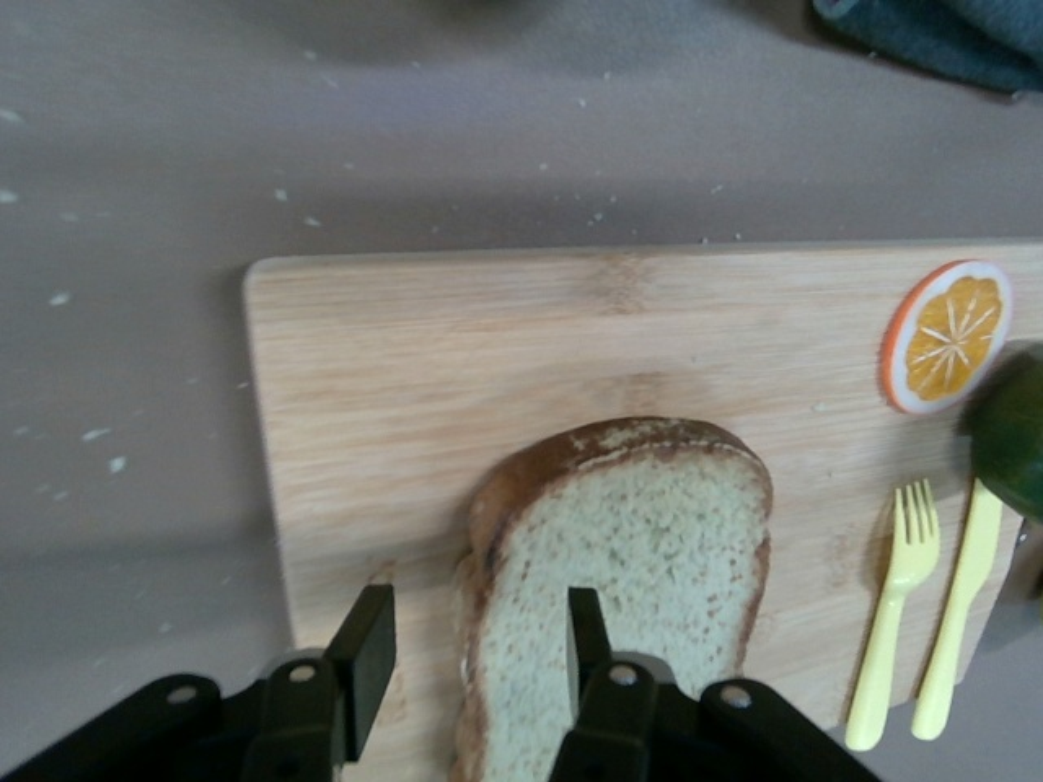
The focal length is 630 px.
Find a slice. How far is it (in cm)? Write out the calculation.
Location: (950, 326)
Edge pixels: (901, 409), (989, 262)
Size in the image = √((989 − 901)² + (409 − 262)²) = 171 px
Actual size ≈ 5.8 cm
Distance from the camera = focal length × actual size ÷ size in the image = 630 × 5.8 ÷ 171 = 21.4 cm
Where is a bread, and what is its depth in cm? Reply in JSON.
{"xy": [646, 512], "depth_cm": 19.0}
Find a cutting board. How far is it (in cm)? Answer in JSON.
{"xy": [408, 370], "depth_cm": 16.8}
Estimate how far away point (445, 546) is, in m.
0.192
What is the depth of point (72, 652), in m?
0.181
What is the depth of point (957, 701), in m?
0.374
